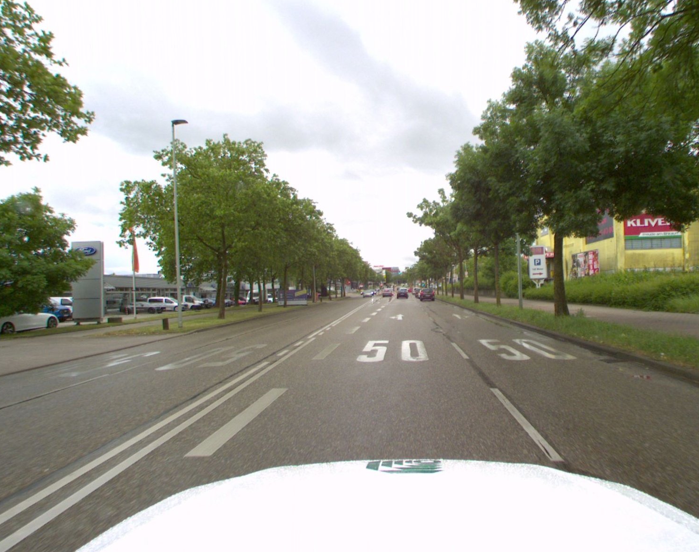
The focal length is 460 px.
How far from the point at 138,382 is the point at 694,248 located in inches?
2000

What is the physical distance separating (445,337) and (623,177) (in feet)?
26.6

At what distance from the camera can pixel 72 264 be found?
22.4 meters

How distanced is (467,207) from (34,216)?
66.0 feet

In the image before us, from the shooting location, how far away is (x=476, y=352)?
33.7 ft

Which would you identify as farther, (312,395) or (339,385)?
(339,385)

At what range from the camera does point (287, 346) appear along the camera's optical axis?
12715 millimetres

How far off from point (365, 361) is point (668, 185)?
967cm

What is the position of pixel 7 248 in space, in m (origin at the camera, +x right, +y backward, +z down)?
(-14.76, -21.78, -1.18)

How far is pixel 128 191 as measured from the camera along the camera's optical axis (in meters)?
29.9

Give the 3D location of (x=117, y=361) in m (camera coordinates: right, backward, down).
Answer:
(-6.04, -12.81, 2.27)

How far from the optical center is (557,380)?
699 centimetres

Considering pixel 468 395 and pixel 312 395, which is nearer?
pixel 468 395

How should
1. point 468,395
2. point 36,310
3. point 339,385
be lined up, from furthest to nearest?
point 36,310, point 339,385, point 468,395

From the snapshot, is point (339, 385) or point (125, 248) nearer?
point (339, 385)

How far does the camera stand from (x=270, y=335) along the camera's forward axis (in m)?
16.6

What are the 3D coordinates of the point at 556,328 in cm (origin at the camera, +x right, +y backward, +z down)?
(665, -1390, 167)

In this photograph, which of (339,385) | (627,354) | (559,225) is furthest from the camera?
(559,225)

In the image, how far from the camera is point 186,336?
794 inches

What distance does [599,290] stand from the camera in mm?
24998

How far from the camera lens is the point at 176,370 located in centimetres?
991

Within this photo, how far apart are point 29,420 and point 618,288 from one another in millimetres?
24556

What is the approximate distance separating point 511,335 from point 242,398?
9715mm
